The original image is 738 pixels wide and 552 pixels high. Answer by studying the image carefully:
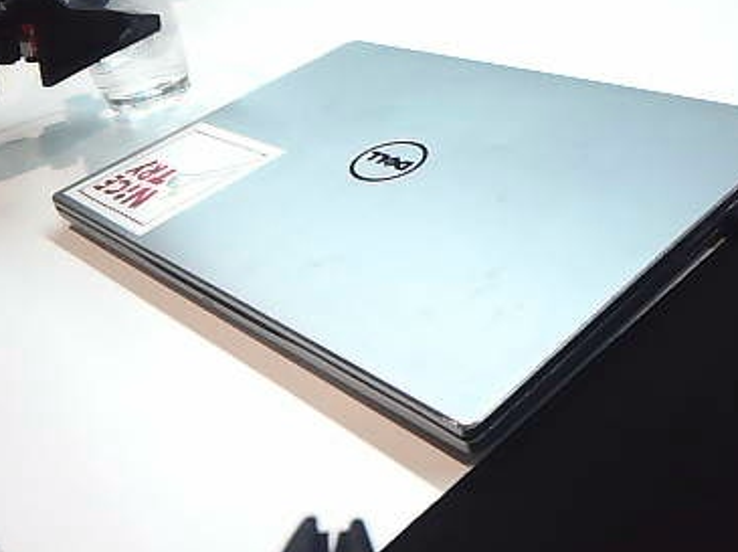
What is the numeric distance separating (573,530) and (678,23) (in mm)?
400

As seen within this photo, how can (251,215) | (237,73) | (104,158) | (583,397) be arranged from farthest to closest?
(237,73)
(104,158)
(251,215)
(583,397)

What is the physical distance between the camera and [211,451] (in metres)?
0.34

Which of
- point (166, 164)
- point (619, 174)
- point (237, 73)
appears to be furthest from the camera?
point (237, 73)

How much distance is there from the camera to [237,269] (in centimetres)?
40.3

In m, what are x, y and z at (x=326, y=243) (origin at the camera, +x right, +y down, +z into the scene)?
(-0.019, -0.014, 0.404)

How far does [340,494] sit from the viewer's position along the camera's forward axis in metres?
0.31

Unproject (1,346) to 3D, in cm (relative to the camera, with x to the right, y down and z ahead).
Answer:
(-16.8, 3.2, 43.8)

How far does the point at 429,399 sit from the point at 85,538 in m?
0.12

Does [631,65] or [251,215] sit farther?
[631,65]

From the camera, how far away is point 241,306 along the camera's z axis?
0.38 m

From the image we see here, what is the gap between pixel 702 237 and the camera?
35.5 cm

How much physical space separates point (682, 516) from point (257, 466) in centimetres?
14.4

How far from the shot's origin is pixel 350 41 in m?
0.61

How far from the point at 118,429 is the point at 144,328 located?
0.212 ft

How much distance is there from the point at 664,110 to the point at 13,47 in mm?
388

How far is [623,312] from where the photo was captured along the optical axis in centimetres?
33.2

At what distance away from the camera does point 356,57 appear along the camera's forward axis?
1.917ft

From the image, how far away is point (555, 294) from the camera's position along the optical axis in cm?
33.4

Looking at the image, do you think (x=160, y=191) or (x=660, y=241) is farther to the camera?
(x=160, y=191)

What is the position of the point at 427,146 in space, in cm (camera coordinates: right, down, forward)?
(2.9, -6.5, 45.5)

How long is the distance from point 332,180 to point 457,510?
0.21 metres
